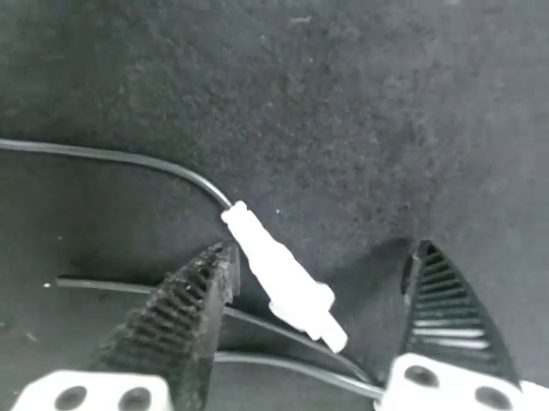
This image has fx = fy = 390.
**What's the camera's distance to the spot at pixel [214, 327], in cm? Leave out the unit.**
10.3

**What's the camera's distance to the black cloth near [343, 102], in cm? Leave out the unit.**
10.5

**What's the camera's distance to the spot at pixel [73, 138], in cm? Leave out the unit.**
10.7

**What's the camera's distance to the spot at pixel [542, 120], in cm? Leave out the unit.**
10.9

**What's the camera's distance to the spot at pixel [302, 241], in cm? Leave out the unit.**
12.4

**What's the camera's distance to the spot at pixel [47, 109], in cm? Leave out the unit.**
10.4

